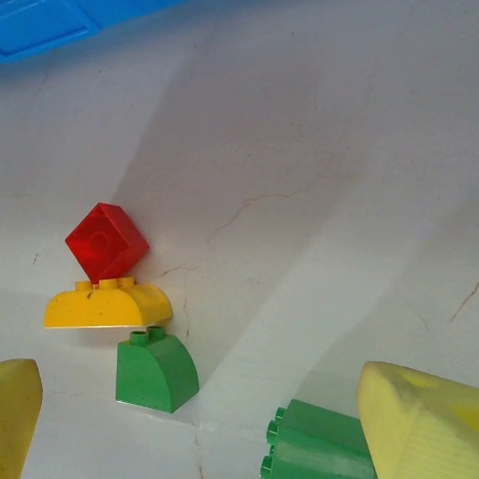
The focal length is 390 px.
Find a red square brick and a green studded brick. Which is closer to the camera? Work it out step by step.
Red square brick: at (108, 242), depth ≈ 20.6 cm
Green studded brick: at (316, 443), depth ≈ 15.3 cm
Comparison: 15.3 < 20.6
Answer: green studded brick
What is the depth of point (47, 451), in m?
0.249
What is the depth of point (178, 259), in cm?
21.4
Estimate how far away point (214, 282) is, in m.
0.205
